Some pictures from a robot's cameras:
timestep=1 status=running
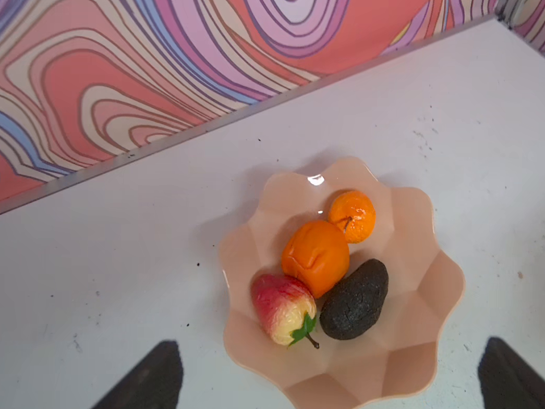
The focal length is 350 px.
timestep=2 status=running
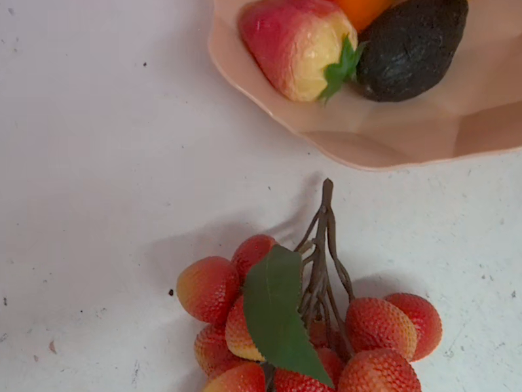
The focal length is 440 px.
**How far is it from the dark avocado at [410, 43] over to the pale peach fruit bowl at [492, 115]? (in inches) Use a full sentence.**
From the dark avocado at [410, 43] to the pale peach fruit bowl at [492, 115] it is 2.5 inches.

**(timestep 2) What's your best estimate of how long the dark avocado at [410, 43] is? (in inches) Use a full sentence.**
Measured along its longest side, the dark avocado at [410, 43] is about 3.0 inches.

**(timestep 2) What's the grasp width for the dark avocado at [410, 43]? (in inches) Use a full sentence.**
The dark avocado at [410, 43] measures 2.1 inches across.

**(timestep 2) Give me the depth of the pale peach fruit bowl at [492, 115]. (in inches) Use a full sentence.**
The pale peach fruit bowl at [492, 115] is at a depth of 10.4 inches.

